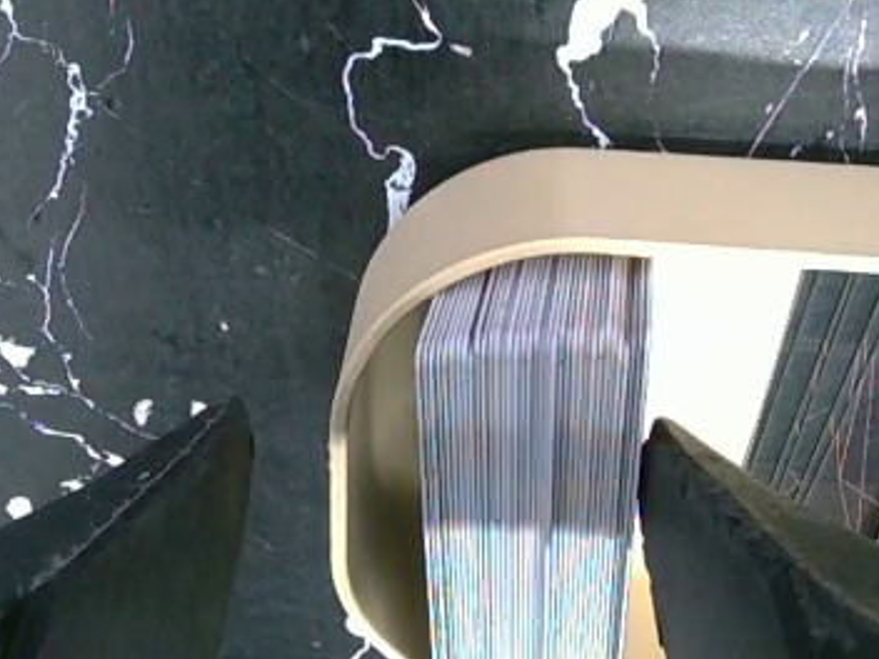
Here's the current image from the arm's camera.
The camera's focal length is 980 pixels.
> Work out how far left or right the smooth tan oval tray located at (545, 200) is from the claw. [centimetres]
1.6 right
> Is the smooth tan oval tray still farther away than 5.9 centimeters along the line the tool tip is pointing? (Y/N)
N.
